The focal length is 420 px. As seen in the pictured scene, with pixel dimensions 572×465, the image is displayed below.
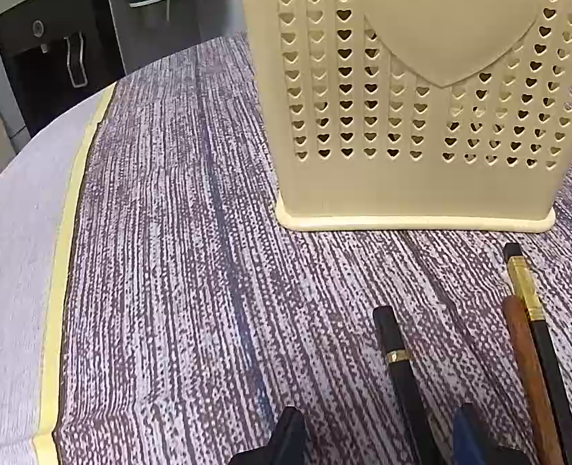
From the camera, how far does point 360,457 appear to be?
4.34 inches

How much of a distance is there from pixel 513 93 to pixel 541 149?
2.9 centimetres

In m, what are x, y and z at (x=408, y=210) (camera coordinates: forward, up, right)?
(0.174, 0.010, 0.052)

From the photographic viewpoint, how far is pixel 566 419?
0.323 ft

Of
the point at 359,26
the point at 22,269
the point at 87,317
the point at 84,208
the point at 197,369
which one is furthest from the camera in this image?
the point at 84,208

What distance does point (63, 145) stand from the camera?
30.2 centimetres

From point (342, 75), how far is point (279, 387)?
10.7cm

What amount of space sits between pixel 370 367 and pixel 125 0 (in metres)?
0.699

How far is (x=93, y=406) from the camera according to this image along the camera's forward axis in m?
0.137

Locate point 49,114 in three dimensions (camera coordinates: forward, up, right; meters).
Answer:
(0.759, 0.267, -0.510)

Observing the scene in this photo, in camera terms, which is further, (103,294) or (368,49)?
(103,294)

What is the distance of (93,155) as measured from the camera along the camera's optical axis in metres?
0.277

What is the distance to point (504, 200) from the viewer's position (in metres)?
0.161

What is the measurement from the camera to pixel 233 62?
0.374 meters

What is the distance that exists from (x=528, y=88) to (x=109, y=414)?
0.621 ft

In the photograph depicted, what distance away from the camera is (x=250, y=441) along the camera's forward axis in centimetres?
12.0

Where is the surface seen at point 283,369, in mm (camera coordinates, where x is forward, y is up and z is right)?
(136, -46, -2)

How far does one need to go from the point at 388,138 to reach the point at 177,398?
0.121 meters

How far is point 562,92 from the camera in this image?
0.398 ft

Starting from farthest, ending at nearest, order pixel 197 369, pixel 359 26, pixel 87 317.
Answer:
pixel 87 317, pixel 197 369, pixel 359 26

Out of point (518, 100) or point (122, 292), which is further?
point (122, 292)

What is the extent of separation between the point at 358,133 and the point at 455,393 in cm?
9.9

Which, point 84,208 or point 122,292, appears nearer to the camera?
point 122,292
